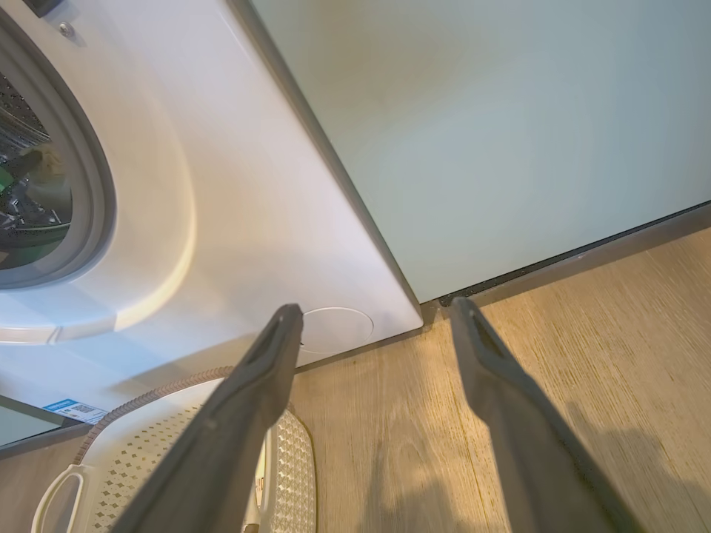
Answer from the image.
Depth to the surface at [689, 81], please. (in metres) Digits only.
0.249
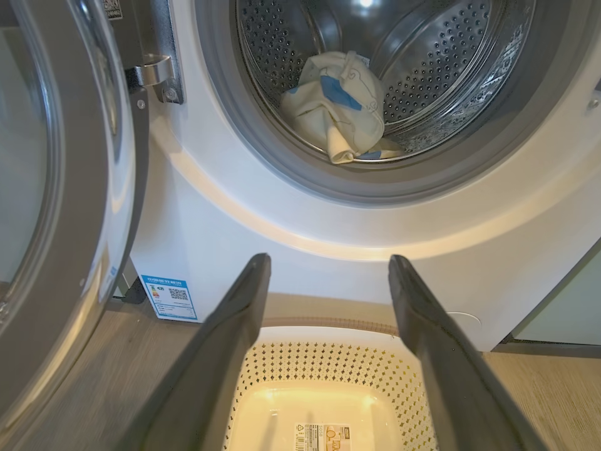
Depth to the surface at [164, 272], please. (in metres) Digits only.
0.439
